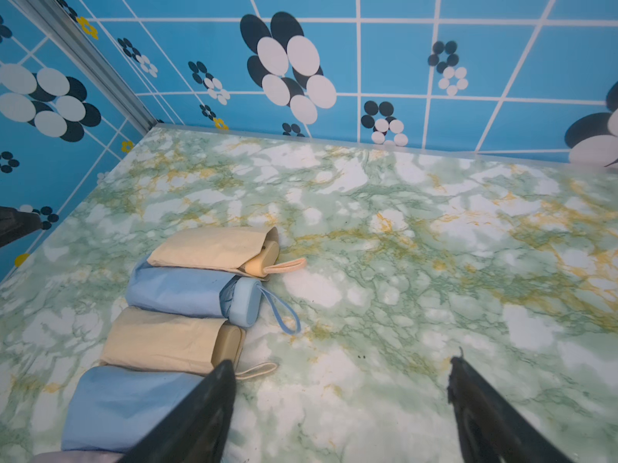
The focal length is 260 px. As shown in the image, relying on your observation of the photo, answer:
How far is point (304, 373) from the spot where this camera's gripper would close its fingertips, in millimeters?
212

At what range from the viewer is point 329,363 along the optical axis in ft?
0.93

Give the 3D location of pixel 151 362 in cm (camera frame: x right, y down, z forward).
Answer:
(-16.8, 13.2, 29.9)

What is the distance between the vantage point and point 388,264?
12.76 inches

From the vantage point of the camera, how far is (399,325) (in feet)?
0.93

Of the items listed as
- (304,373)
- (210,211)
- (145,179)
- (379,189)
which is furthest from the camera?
(145,179)

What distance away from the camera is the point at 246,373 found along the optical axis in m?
0.30

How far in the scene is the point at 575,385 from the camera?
217 millimetres

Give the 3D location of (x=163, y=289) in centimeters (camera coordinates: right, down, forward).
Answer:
(-17.3, 6.5, 32.9)

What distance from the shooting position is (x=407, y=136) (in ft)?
1.41

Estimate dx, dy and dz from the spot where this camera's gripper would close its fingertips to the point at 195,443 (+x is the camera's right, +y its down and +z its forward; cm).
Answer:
(-4.2, 0.7, -1.8)

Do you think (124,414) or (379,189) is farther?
(379,189)

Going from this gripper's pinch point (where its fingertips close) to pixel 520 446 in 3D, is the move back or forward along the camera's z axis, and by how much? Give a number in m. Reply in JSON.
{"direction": "back", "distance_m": 0.037}

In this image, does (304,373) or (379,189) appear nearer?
(304,373)

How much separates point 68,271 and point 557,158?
2.592 feet

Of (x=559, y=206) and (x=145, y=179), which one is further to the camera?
(x=145, y=179)

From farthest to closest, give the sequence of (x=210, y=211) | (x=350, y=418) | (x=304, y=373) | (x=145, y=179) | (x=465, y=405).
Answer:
(x=145, y=179)
(x=210, y=211)
(x=304, y=373)
(x=350, y=418)
(x=465, y=405)

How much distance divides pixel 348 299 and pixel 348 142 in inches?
10.88

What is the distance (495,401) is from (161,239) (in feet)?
1.57

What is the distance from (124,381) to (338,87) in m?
0.46

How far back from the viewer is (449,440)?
0.23 m

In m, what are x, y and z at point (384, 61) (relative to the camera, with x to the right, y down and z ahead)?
(0.109, -0.230, 0.361)

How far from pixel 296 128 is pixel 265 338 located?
371 mm

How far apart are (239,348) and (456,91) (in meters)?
0.43

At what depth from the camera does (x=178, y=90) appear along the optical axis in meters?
0.57

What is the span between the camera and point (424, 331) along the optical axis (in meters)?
0.28

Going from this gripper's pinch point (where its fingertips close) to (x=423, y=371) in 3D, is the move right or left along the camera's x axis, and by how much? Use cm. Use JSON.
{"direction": "right", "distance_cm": 10.7}
